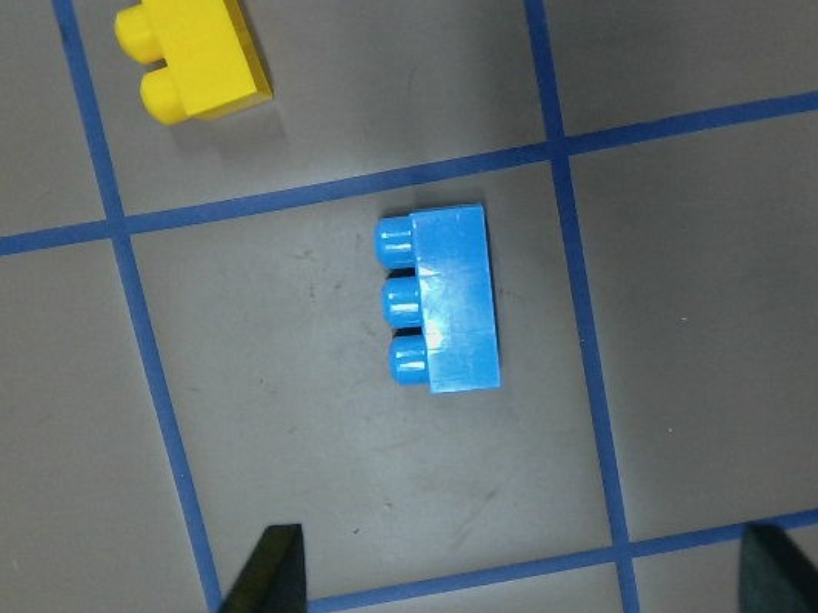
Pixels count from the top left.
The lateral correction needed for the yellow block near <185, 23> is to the left.
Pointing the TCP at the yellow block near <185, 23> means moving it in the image up.
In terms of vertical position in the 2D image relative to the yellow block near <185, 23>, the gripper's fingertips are further down.
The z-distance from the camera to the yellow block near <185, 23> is 0.339m.
